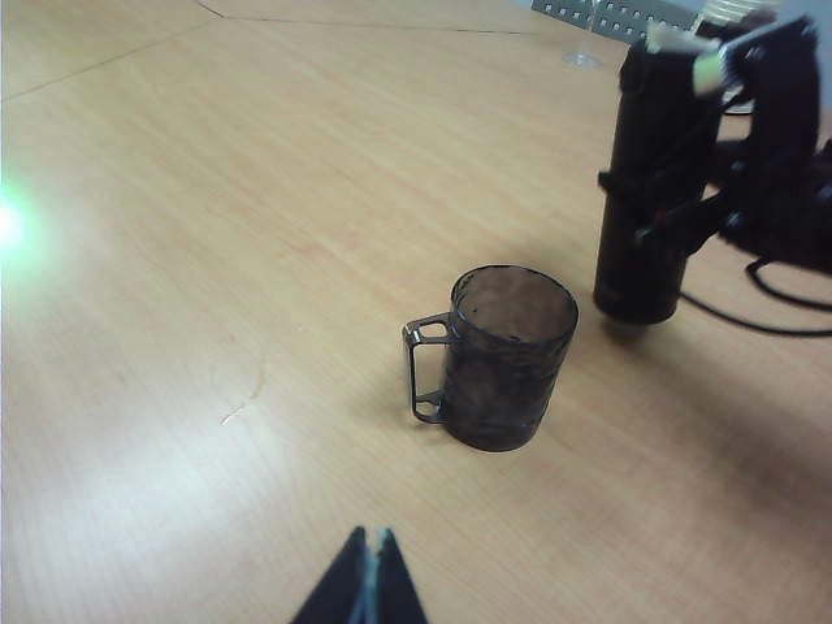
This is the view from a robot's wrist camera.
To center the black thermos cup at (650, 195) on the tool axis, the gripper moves 146 millimeters to the right and 36 millimeters down.
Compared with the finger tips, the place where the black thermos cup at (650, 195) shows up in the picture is higher.
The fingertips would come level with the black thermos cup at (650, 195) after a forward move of 297 millimeters.
